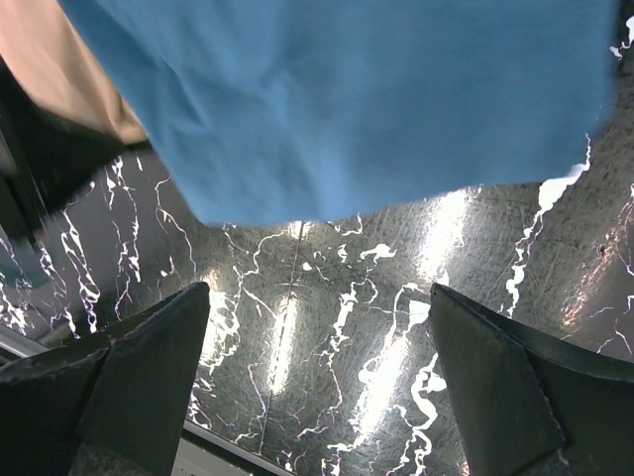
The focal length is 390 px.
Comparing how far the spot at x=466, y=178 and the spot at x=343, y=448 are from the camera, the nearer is the spot at x=466, y=178.
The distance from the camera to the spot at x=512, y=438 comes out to 85 mm.
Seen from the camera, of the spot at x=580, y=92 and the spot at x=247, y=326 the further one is the spot at x=247, y=326.
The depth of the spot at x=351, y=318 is 275 mm.
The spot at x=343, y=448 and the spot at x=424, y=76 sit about 315 mm from each other.
